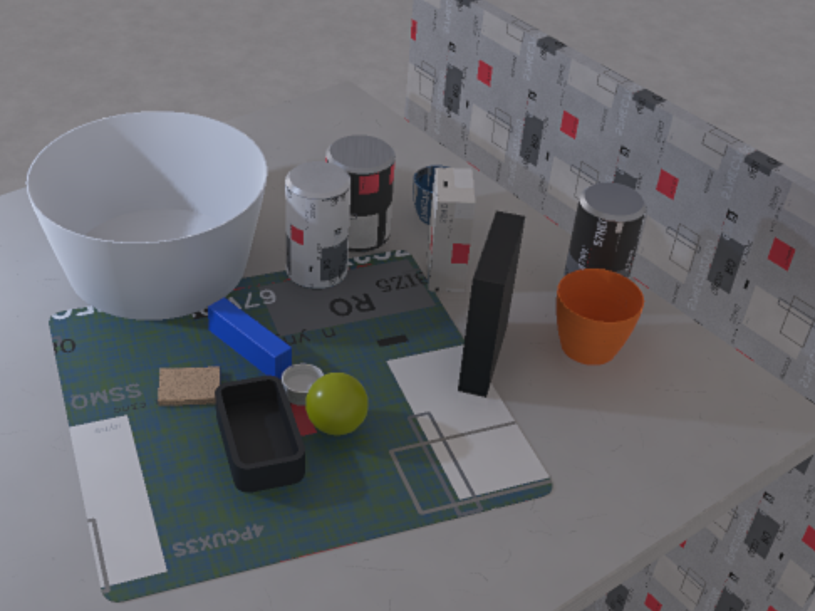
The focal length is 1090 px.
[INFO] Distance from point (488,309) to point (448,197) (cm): 16.5 centimetres
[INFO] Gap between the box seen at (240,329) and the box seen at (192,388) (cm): 3.0 centimetres
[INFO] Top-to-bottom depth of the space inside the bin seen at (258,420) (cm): 2.5 centimetres
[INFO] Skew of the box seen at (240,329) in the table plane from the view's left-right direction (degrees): 44°
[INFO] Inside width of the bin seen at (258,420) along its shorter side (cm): 5.2 centimetres
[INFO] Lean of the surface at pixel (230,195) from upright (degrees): 13°
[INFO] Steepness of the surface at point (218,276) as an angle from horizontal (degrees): 77°
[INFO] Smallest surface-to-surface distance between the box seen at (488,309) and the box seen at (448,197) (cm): 4.8 centimetres
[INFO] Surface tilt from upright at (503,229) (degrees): 90°
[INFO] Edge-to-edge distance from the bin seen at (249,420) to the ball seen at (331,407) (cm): 1.4 centimetres
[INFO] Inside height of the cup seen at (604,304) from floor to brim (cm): 6.4 centimetres
